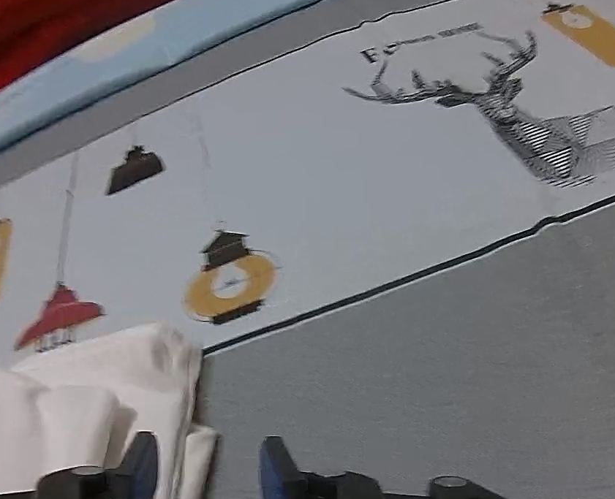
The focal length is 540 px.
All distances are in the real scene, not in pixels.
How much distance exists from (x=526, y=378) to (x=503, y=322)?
0.036m

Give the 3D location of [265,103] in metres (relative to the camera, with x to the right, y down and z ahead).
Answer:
(-0.036, -0.138, 0.503)

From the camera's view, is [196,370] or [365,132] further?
[365,132]

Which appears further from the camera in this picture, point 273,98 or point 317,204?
point 273,98

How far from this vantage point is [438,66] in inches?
18.41

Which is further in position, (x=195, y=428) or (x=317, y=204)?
(x=317, y=204)

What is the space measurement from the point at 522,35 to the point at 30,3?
0.675 meters

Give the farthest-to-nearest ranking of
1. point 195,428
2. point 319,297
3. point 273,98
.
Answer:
point 273,98
point 319,297
point 195,428

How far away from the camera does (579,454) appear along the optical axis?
8.75 inches

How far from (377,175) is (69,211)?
0.287 m

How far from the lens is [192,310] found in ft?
1.160

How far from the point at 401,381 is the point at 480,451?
5.8 cm

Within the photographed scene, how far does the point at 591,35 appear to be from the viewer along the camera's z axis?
45.0 cm

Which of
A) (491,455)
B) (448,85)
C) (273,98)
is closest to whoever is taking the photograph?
(491,455)

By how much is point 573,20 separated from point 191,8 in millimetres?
489

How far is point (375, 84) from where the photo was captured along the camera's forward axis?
0.475 meters

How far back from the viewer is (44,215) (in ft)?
1.609

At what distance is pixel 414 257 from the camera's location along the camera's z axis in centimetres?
33.2

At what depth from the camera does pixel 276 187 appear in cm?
41.5

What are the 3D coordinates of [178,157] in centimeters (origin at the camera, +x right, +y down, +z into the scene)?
(-11.4, -8.5, 48.4)

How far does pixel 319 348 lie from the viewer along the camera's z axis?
1.002 feet

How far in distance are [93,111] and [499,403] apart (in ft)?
1.847

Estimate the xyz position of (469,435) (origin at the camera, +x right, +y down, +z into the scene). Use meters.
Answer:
(0.081, 0.086, 0.247)
